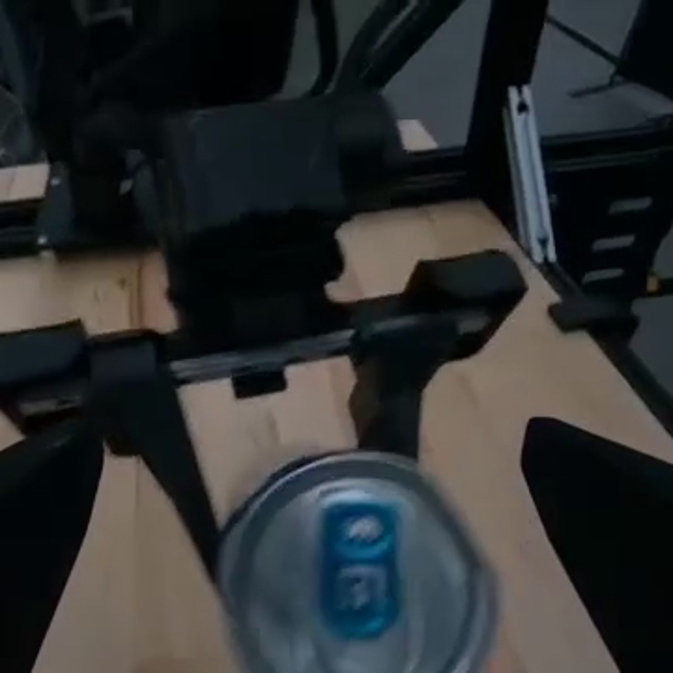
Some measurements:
1. What planar nudge makes the fingers point straight at the can at pixel (354,576)? Use centimeters. Return JSON. Use signs: + is right and down.
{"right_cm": 0.8, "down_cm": 2.8}
